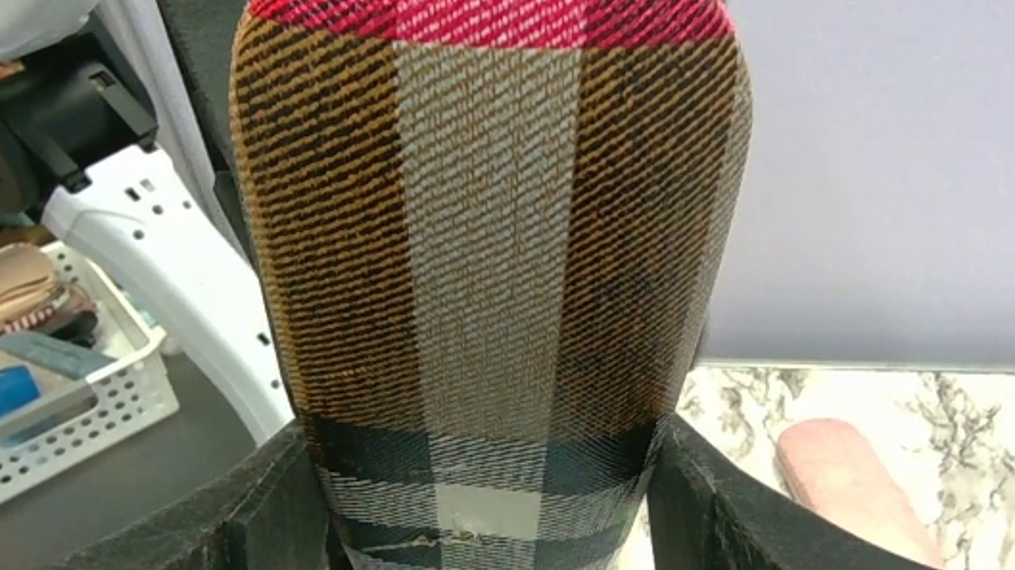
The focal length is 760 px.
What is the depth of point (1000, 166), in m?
0.57
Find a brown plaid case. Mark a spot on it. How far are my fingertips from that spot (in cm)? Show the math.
Where the fingertips would meet: pixel (502, 428), depth ≈ 14.9 cm
Brown plaid case: pixel (494, 102), depth ≈ 7.3 cm
Forward = object depth - fingertip depth = 7.3 - 14.9 = -7.6 cm
Right of the fingertips ≈ 0.2 cm
Down from the fingertips ≈ -4.2 cm
Distance = √(forward² + right² + down²) = √((-7.6)² + 0.2² + (-4.2)²) = 8.7 cm
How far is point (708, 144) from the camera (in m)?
0.08
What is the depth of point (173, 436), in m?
0.69
